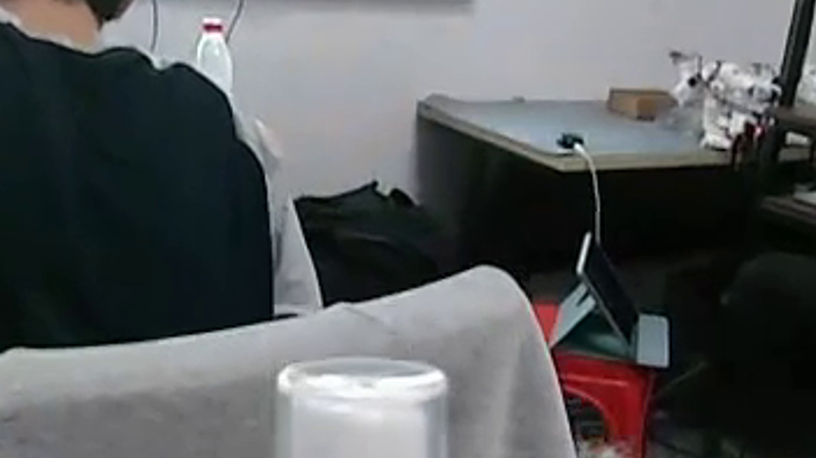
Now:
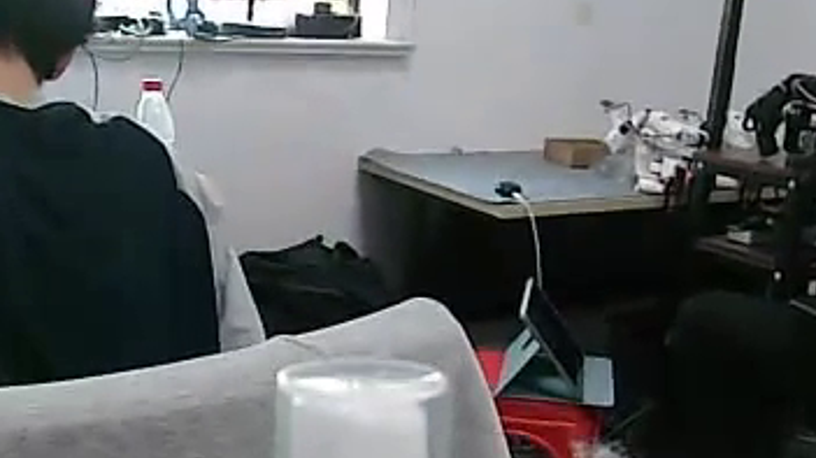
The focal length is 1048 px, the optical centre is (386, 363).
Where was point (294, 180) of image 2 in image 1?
[351, 126]
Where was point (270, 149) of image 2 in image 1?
[328, 94]
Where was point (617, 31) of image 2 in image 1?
out of view
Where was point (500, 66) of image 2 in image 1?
[567, 12]
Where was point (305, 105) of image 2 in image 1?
[365, 49]
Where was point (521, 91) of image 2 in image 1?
[588, 40]
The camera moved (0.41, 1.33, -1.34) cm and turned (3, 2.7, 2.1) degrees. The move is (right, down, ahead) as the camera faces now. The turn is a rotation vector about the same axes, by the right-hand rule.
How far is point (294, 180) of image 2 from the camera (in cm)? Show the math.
In image 1: (351, 126)
Lens distortion: small
Without the rotation = (351, 126) rotated by (-3, -2.7, -2.1) degrees = (294, 185)
Disparity in y = 185 - 180 = 5 px, too small to triangulate
Depth ~ 262.6 cm
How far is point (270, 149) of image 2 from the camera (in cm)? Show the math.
In image 1: (328, 94)
Lens distortion: small
Without the rotation = (328, 94) rotated by (-3, -2.7, -2.1) degrees = (271, 154)
Disparity in y = 154 - 149 = 5 px, too small to triangulate
Depth ~ 258.0 cm
